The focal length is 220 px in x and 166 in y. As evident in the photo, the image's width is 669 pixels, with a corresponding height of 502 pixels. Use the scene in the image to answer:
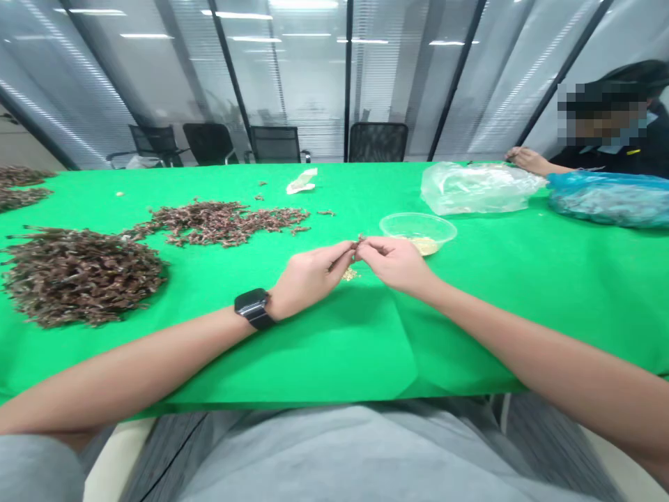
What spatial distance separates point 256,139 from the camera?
2.092 metres

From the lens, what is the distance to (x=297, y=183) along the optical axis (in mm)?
746

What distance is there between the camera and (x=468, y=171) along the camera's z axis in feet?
1.733

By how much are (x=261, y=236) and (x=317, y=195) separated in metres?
0.318

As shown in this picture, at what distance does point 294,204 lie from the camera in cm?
64.9

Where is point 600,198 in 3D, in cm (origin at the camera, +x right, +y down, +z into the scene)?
(62.5, -16.4, 51.7)

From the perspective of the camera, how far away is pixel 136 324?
0.303m

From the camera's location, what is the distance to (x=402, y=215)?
43.4 centimetres

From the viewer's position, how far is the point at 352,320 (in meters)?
0.294

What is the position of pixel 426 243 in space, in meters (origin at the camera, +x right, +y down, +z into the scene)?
(0.189, -0.021, 0.453)

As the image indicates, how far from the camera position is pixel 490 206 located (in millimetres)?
579

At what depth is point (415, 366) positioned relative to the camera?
0.249 meters

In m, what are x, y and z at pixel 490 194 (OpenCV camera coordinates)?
(0.384, -0.184, 0.541)

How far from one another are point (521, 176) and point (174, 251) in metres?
0.828
